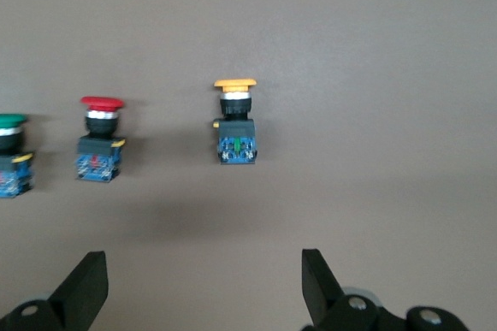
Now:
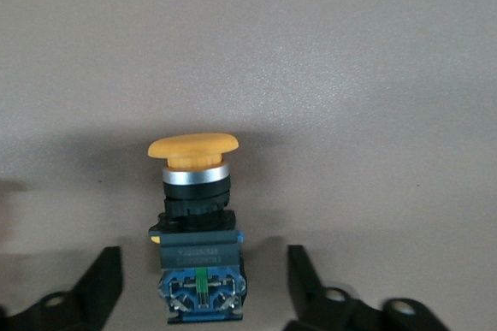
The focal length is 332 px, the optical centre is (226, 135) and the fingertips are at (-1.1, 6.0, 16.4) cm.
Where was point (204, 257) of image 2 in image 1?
[239, 133]
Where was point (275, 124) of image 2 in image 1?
[274, 76]
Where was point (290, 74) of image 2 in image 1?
[283, 52]
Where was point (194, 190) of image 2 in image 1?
[235, 102]
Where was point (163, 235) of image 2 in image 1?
[221, 122]
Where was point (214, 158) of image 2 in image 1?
[245, 88]
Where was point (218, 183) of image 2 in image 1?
[246, 99]
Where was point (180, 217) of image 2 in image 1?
[228, 114]
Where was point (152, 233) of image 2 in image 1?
[215, 122]
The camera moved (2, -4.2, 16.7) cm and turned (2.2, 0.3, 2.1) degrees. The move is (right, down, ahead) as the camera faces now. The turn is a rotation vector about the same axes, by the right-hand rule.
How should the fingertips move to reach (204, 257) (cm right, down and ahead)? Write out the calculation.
Same point in image 1: (239, 133)
Lens distortion: small
Without the rotation = (239, 133) rotated by (-2.2, -0.3, -2.1) degrees = (237, 145)
Shift in y = 145 - 257 = -112 px
Pixels from centre = 145 - 135 = 10 px
Depth = (focal length * move down - pixels from centre * move ahead) / shift = (332 * (-4.2) - 10 * 16.7) / (-112) = (-1394.4 - 167) / (-112) = -1561.4 / (-112) = 13.9 cm
Right of the camera = (x - centre x) * depth / focal length = (204 - 226) * 13.9 / 332 = -0.9 cm
Down from the camera = (y - centre y) * depth / focal length = (257 - 135) * 13.9 / 332 = 5.1 cm
From the fingertips = (right, down, depth) - fingertips = (-0.9, 5.1, 13.9) - (-1.1, 6.0, 16.4) = (0.2, -0.9, -2.5) cm
Would closing now pinch that exact spot? maybe
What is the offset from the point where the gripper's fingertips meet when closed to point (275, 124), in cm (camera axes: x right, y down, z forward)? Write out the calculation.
Same point in image 1: (274, 76)
Lens distortion: small
Without the rotation = (274, 76) rotated by (-2.2, -0.3, -2.1) degrees = (270, 87)
Shift in y = 87 - 124 = -37 px
Pixels from centre = 87 - 135 = -48 px
Depth = (focal length * move down - pixels from centre * move ahead) / shift = (332 * (-4.2) - (-48) * 16.7) / (-37) = (-1394.4 - (-801.6)) / (-37) = -592.8 / (-37) = 16.0 cm
Right of the camera = (x - centre x) * depth / focal length = (275 - 226) * 16.0 / 332 = 2.4 cm
Down from the camera = (y - centre y) * depth / focal length = (124 - 135) * 16.0 / 332 = -0.5 cm
From the fingertips = (right, down, depth) - fingertips = (2.4, -0.5, 16.0) - (-1.1, 6.0, 16.4) = (3.5, -6.5, -0.4) cm
Would closing now pinch that exact spot? no
